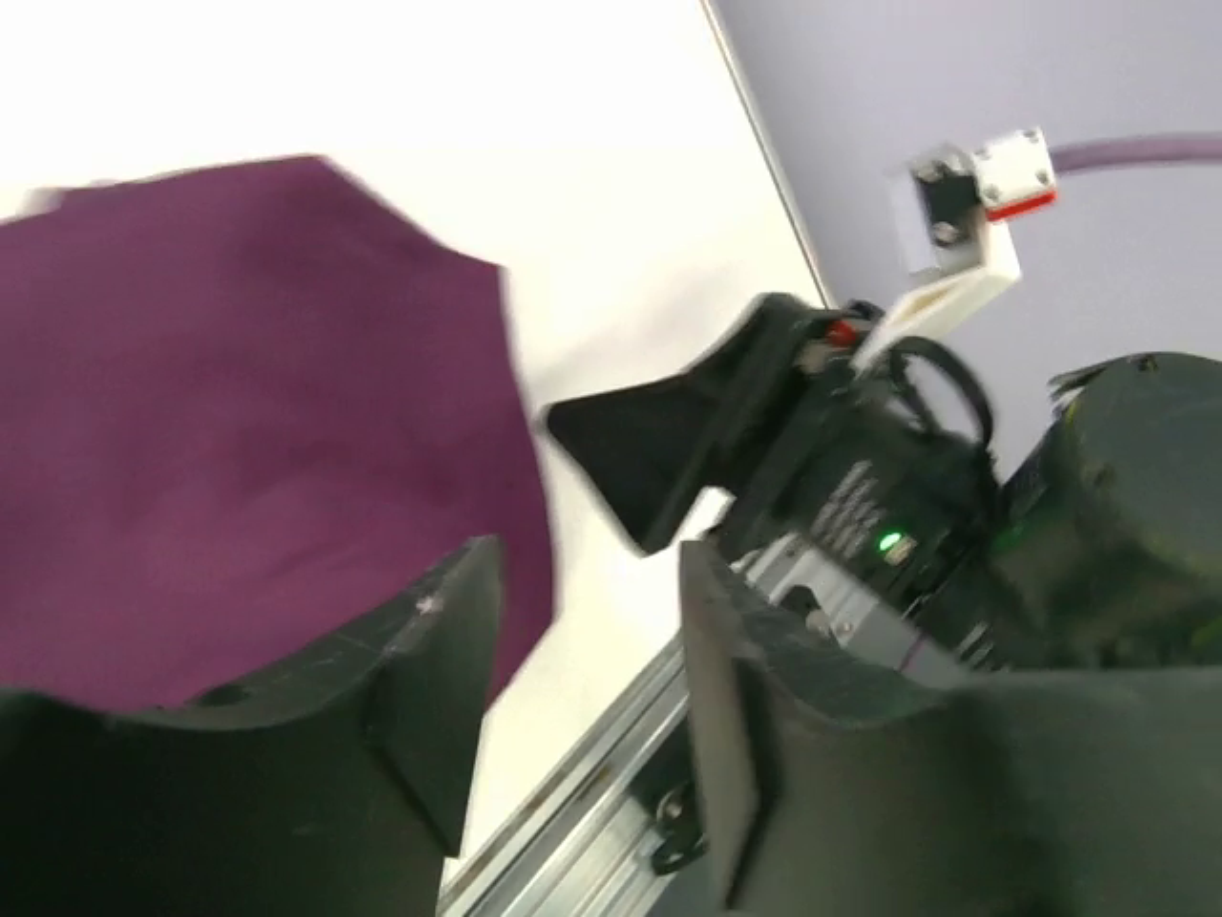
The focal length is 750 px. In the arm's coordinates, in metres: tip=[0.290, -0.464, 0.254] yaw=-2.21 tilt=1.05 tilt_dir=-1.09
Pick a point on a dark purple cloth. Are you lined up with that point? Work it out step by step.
Dark purple cloth: at (260, 405)
Going straight down, the gripper lands at: (290, 513)
Gap right in the picture ~ -0.016 m
Gap up in the picture ~ 0.048 m
Picture right, in the arm's axes = (cos(yaw), sin(yaw)) = (cos(-2.21), sin(-2.21)) = (-0.597, -0.803)
Picture up, in the arm's axes = (-sin(yaw), cos(yaw)) = (0.803, -0.597)
Move = gap right * picture right + gap up * picture up = -0.016 * (-0.597, -0.803) + 0.048 * (0.803, -0.597) = (0.048, -0.016) m
Goal = tip + move = (0.290, -0.464) + (0.048, -0.016) = (0.338, -0.480) m
Length of the move = sqrt(0.048**2 + (-0.016)**2) = 0.051 m
Lined up (within 0.02 m)? 0.051 >= 0.02, so no
